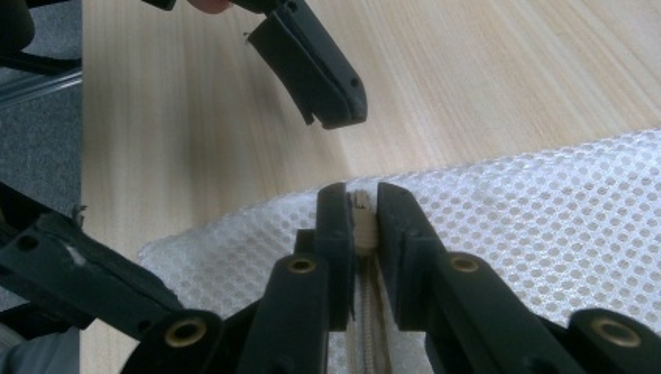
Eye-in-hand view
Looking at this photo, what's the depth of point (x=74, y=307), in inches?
2.8
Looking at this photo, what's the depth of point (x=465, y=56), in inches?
5.4
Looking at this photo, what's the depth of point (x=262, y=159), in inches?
5.3
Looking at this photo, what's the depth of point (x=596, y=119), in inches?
4.7
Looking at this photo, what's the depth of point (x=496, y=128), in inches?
4.9
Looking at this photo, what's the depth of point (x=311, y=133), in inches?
5.3
